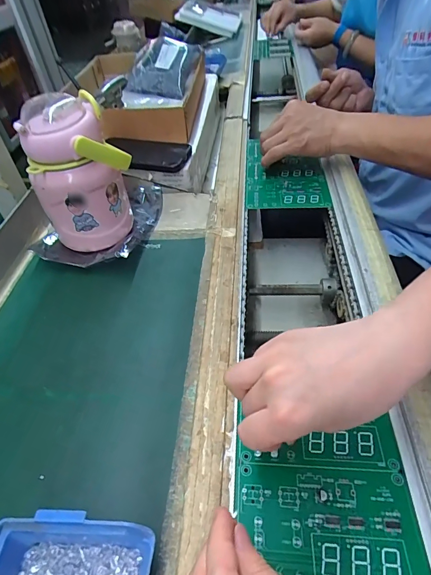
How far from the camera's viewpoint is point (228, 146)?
24.57 inches

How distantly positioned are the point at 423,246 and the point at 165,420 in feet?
1.840

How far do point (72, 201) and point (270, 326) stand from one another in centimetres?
30.5

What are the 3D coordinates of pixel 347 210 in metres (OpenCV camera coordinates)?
(0.180, -0.105, 0.478)

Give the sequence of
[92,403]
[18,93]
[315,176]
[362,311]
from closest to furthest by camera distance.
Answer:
1. [92,403]
2. [362,311]
3. [315,176]
4. [18,93]

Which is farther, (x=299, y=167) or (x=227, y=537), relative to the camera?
(x=299, y=167)

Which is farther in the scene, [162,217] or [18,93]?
[18,93]

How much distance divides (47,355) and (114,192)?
202mm

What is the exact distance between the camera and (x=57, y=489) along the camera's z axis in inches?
10.58

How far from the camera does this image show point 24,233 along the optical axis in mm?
469

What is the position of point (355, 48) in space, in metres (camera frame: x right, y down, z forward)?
(0.362, -0.618, 0.909)

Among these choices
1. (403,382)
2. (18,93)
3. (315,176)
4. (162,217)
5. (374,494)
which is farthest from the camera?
(18,93)

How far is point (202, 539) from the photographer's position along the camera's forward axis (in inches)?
9.36

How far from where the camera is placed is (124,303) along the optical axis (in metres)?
0.392

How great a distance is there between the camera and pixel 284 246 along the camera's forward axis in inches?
23.93

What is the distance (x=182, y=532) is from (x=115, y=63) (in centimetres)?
90.4

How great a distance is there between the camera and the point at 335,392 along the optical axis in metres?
0.213

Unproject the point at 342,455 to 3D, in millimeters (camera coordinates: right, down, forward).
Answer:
(101, 133, 278)

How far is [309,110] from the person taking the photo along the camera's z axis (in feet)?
1.696

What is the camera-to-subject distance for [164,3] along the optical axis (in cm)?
130.3

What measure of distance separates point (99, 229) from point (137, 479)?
0.923 ft

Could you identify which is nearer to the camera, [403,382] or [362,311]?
[403,382]

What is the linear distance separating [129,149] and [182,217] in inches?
6.07
